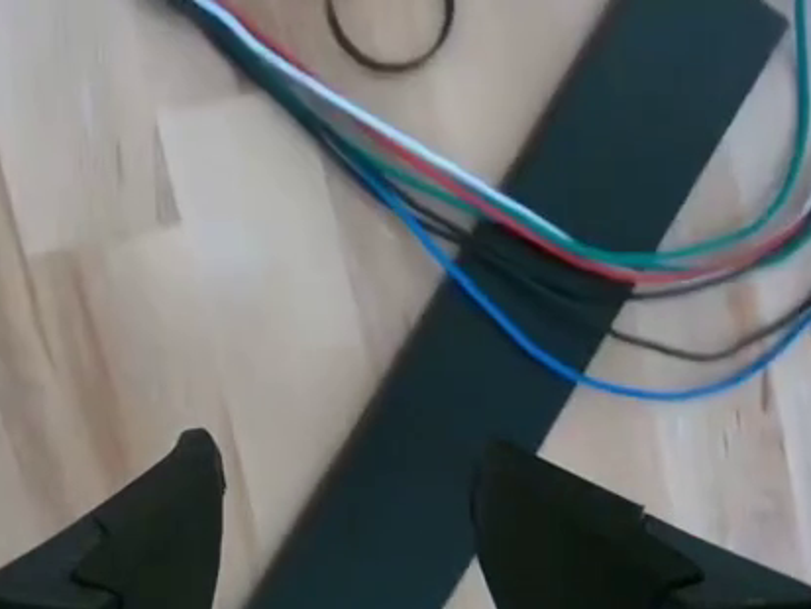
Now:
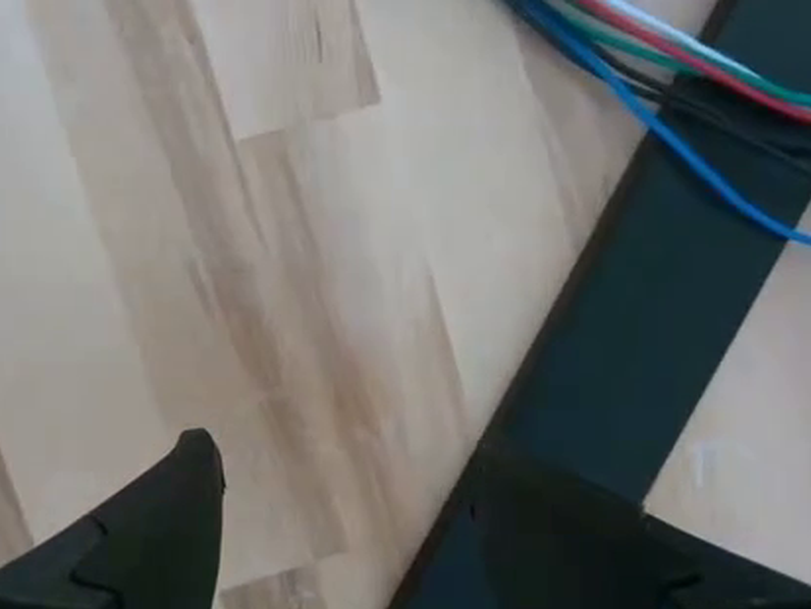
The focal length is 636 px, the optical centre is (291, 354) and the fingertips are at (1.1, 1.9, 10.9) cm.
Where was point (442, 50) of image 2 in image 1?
[246, 178]
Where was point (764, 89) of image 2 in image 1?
[557, 240]
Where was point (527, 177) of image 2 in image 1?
[327, 310]
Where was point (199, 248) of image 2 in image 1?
out of view
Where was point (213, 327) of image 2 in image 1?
out of view
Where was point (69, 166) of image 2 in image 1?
out of view
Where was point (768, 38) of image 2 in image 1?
[564, 191]
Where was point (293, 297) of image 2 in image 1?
[81, 418]
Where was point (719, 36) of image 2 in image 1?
[517, 185]
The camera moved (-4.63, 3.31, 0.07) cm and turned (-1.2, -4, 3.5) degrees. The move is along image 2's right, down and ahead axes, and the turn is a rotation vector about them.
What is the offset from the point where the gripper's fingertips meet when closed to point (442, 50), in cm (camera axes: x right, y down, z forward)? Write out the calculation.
Same point in image 1: (246, 178)
Lens distortion: small
With the camera's turn undone = (246, 178) rotated by (1.2, 4, -3.5) degrees = (279, 166)
Disparity in x = 279 − 442 = -163 px
Pixels from centre = 279 − 291 = -12 px
Depth = (focal length × move right − pixels from centre × move ahead) ÷ disparity = (636 × (-4.63) − (-12) × 0.07) ÷ (-163) = (-2944.68 − (-0.84)) ÷ (-163) = -2943.84 ÷ (-163) = 18.1 cm
Right of the camera = (x − centre x) × depth ÷ focal length = (442 − 291) × 18.1 ÷ 636 = 4.3 cm
Down from the camera = (y − centre y) × depth ÷ focal length = (50 − 354) × 18.1 ÷ 636 = -8.7 cm
Offset = (right, down, depth) − fingertips = (4.3, -8.7, 18.1) − (1.1, 1.9, 10.9) = (3.2, -10.6, 7.2) cm
If I closed now, would that point be between the fingertips? no
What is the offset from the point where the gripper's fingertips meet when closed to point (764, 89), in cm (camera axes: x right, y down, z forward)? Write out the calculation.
Same point in image 1: (557, 240)
Lens distortion: small
With the camera's turn undone = (557, 240) rotated by (1.2, 4, -3.5) degrees = (604, 204)
Disparity in x = 604 − 764 = -160 px
Pixels from centre = 604 − 291 = 313 px
Depth = (focal length × move right − pixels from centre × move ahead) ÷ disparity = (636 × (-4.63) − 313 × 0.07) ÷ (-160) = (-2944.68 − 21.91) ÷ (-160) = -2966.59 ÷ (-160) = 18.5 cm
Right of the camera ≈ 14.0 cm
Down from the camera ≈ -7.8 cm
Offset = (right, down, depth) − fingertips = (14.0, -7.8, 18.5) − (1.1, 1.9, 10.9) = (12.9, -9.7, 7.6) cm
If I closed now, would that point be between the fingertips? no
